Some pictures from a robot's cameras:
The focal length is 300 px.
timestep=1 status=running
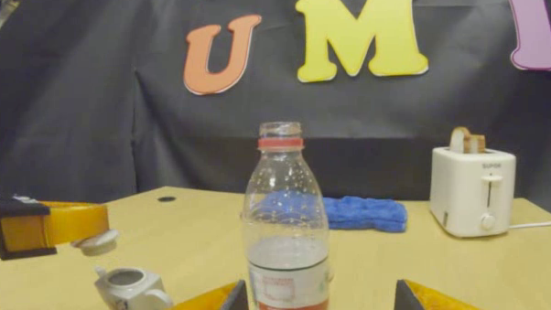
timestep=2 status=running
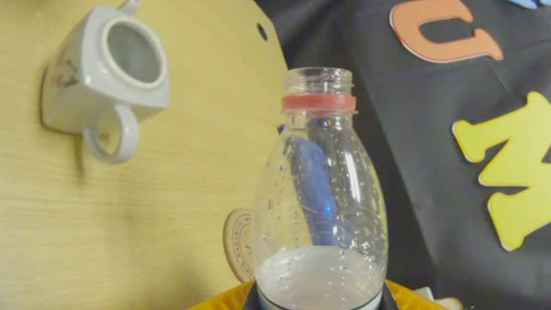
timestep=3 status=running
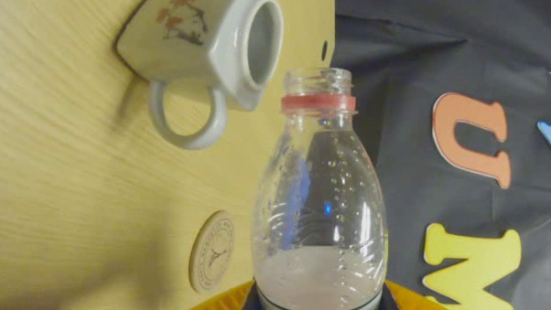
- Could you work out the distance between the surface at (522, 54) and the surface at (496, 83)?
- 303 mm
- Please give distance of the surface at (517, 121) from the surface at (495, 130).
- 154 mm
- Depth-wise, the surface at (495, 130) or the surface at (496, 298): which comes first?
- the surface at (496, 298)
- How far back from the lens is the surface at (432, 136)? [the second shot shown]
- 627 mm
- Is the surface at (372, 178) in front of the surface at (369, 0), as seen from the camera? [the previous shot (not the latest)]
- yes
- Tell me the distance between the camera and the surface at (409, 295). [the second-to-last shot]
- 108 mm
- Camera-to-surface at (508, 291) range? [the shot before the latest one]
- 417 mm
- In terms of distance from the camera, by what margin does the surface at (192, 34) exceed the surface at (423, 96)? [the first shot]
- 464 mm
